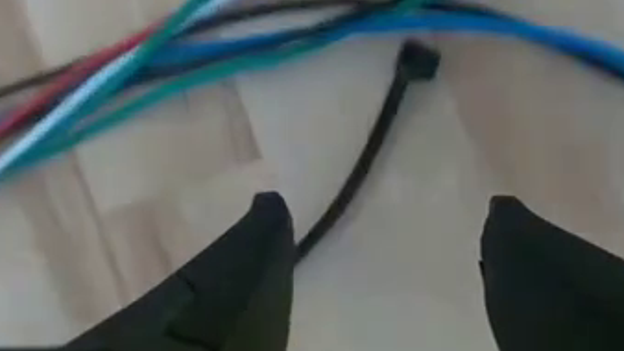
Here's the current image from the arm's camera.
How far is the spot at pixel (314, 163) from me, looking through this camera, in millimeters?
Approximately 131 millimeters
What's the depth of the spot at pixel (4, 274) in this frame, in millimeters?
Approximately 155 millimeters
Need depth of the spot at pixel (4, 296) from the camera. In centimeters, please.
Approximately 15.6 centimeters
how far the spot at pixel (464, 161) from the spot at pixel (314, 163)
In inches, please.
Approximately 1.3 inches
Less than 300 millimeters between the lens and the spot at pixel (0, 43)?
Yep
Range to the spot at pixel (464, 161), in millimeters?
Approximately 123 millimeters
